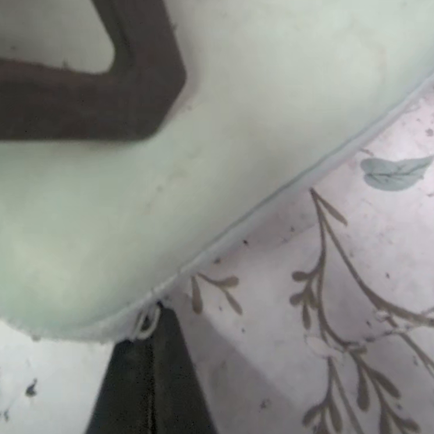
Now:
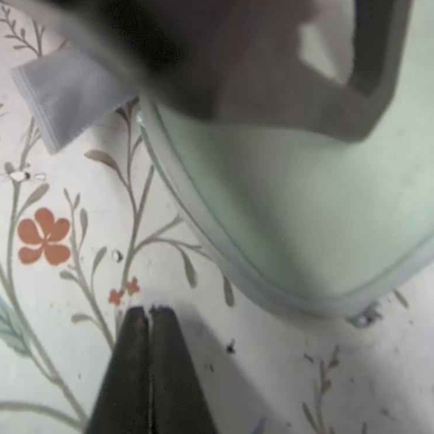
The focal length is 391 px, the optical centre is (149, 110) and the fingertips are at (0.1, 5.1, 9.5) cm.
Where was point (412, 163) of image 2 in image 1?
[192, 148]
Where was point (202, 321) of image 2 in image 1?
[0, 363]
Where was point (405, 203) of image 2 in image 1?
[167, 199]
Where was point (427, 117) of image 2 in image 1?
[223, 90]
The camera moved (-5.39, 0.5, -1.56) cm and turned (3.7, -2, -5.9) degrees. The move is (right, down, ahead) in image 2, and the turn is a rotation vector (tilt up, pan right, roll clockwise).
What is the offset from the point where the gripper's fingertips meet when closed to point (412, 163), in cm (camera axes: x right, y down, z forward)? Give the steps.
Same point in image 1: (192, 148)
Lens distortion: small
Corrected for the turn = (192, 148) rotated by (-3.7, 2, 5.9) degrees = (201, 179)
Parallax in x = 201 − 412 = -211 px
Pixels from centre = 201 − 149 = 52 px
Depth = (focal length × move right − pixels from centre × move ahead) ÷ parallax = (391 × (-5.39) − 52 × (-1.56)) ÷ (-211) = (-2107.49 − (-81.12)) ÷ (-211) = -2026.37 ÷ (-211) = 9.6 cm
Right of the camera = (x − centre x) × depth ÷ focal length = (412 − 149) × 9.6 ÷ 391 = 6.5 cm
Down from the camera = (y − centre y) × depth ÷ focal length = (163 − 110) × 9.6 ÷ 391 = 1.3 cm
From the fingertips = (right, down, depth) − fingertips = (6.5, 1.3, 9.6) − (0.1, 5.1, 9.5) = (6.4, -3.8, 0.1) cm
Between the fingers? no
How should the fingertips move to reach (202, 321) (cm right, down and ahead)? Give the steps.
Same point in image 1: (0, 363)
Lens distortion: small
Corrected for the turn = (0, 363) rotated by (-3.7, 2, 5.9) degrees = (-18, 380)
Parallax in x = -18 − 202 = -220 px
Pixels from centre = -18 − 149 = -167 px
Depth = (focal length × move right − pixels from centre × move ahead) ÷ parallax = (391 × (-5.39) − (-167) × (-1.56)) ÷ (-220) = (-2107.49 − 260.52) ÷ (-220) = -2368.01 ÷ (-220) = 10.8 cm
Right of the camera ≈ 1.5 cm
Down from the camera ≈ 5.4 cm
From the fingertips = (right, down, depth) − fingertips = (1.5, 5.4, 10.8) − (0.1, 5.1, 9.5) = (1.4, 0.3, 1.3) cm
Between the fingers? maybe
